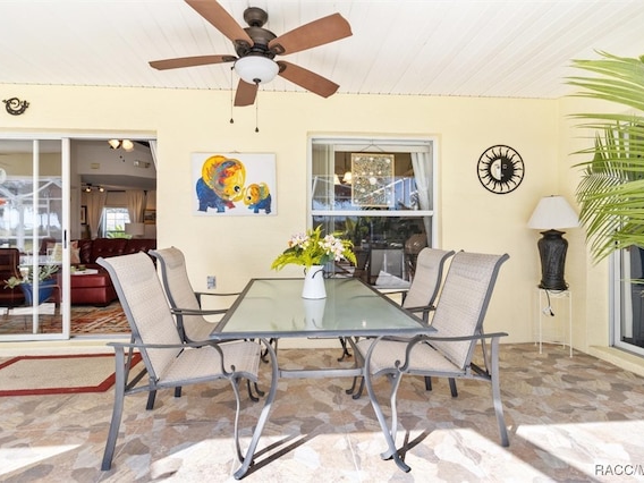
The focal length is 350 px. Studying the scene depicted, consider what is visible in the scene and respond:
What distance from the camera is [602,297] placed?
3389 millimetres

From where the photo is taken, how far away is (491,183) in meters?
3.71

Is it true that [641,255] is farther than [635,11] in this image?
Yes

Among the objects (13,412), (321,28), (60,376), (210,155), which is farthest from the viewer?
(210,155)

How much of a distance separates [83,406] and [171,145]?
7.57 feet

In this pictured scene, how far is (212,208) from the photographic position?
3446 mm

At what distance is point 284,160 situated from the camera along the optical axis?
3524 mm

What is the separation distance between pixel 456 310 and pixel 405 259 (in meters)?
1.83

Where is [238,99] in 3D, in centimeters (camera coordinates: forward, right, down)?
(262, -62, -106)

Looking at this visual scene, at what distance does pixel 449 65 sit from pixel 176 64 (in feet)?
7.07

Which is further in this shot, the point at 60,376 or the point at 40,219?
the point at 40,219

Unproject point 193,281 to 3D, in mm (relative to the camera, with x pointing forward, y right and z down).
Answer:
(3481, -1275, 397)

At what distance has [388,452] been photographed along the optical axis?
71.5 inches

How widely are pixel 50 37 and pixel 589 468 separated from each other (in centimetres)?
421

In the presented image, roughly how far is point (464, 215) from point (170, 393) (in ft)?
10.2

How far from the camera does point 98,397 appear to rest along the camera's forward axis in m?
2.46

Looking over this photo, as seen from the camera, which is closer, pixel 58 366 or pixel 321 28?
pixel 321 28

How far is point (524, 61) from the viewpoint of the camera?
2.93 metres

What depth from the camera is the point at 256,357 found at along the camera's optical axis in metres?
2.00

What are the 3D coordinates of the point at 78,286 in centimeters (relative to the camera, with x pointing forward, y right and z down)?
(510, -355, 65)

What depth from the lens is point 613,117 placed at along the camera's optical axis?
3.96ft

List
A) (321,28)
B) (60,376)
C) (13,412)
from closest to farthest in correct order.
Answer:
1. (321,28)
2. (13,412)
3. (60,376)

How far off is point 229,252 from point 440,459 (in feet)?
8.09
